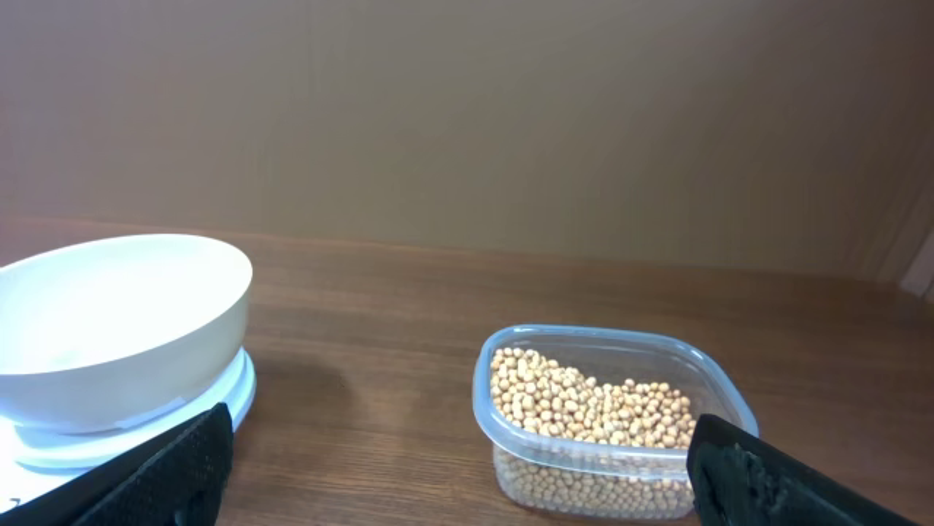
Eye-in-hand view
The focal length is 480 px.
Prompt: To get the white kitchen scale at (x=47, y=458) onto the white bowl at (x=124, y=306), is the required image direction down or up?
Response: up

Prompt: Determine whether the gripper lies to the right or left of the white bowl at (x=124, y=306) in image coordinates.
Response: right

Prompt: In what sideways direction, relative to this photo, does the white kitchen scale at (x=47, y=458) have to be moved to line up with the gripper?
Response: right

